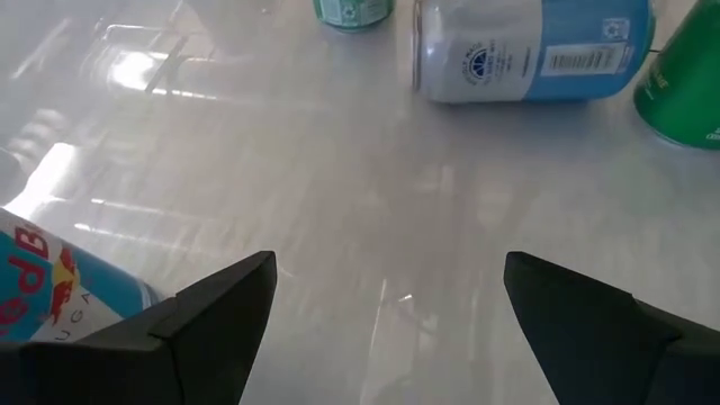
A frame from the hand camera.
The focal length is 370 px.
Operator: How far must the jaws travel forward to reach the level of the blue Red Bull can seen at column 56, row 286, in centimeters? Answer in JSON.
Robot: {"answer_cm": 1.2}
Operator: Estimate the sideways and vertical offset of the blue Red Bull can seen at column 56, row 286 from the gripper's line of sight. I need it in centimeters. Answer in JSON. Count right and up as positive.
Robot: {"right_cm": -11.7, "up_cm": -1.4}
